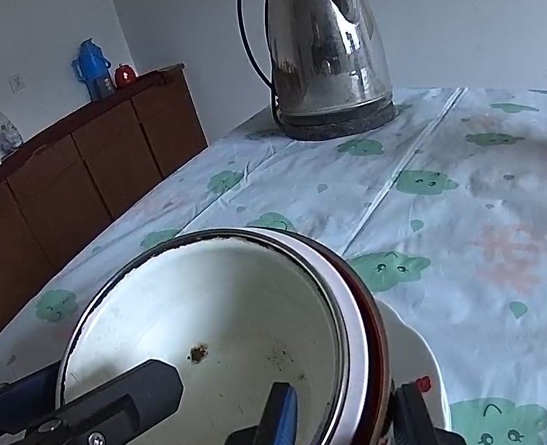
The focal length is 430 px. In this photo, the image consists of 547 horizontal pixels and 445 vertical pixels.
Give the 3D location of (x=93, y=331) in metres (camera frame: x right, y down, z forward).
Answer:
(-0.071, 0.039, 0.152)

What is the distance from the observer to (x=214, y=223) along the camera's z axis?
1.395ft

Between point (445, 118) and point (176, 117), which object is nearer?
point (445, 118)

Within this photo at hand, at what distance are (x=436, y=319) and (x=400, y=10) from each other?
1676 millimetres

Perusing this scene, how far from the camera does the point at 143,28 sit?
236.3cm

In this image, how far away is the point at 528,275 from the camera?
24.4 centimetres

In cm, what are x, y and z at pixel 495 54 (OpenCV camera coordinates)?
(83.9, -69.8, 144.0)

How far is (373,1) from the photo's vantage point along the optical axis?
160.3cm

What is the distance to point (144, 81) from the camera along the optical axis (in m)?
2.204

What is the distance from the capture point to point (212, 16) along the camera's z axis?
2.066 meters

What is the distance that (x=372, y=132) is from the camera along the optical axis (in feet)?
1.724

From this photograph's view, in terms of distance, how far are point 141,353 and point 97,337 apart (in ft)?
0.071

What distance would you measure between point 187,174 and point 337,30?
0.271 metres

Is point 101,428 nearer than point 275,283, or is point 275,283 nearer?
point 101,428

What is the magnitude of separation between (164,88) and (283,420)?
95.02 inches

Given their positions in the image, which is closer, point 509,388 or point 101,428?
point 101,428

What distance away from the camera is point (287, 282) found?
151 mm
